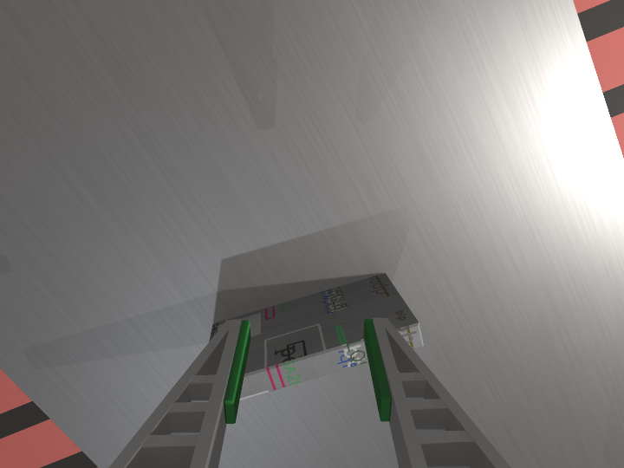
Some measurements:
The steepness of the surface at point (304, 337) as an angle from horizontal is 90°.
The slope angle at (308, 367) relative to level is 0°.
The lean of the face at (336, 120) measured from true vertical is 90°.
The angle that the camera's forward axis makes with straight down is 19°.
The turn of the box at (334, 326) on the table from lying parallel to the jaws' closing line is 15°.
